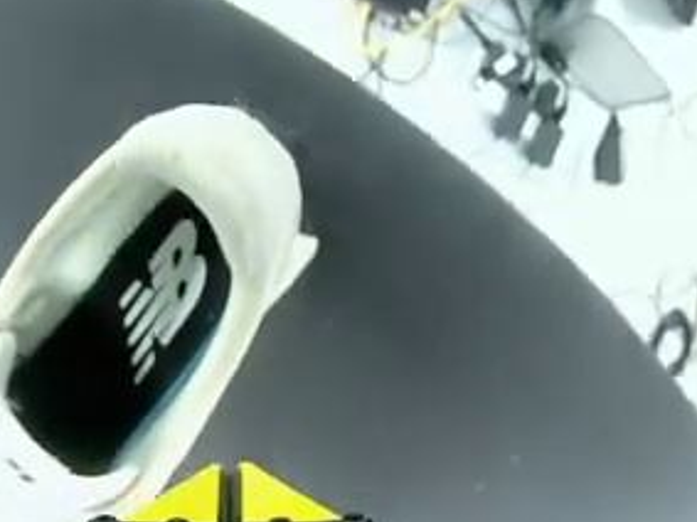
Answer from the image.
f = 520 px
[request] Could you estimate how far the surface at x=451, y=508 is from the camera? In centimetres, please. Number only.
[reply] 26.9
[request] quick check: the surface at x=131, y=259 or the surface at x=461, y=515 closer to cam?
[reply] surface at x=131, y=259
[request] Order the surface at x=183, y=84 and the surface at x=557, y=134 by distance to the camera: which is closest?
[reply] surface at x=183, y=84
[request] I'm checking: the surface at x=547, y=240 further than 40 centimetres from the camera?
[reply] No.
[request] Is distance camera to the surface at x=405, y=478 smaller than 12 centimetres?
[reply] No.
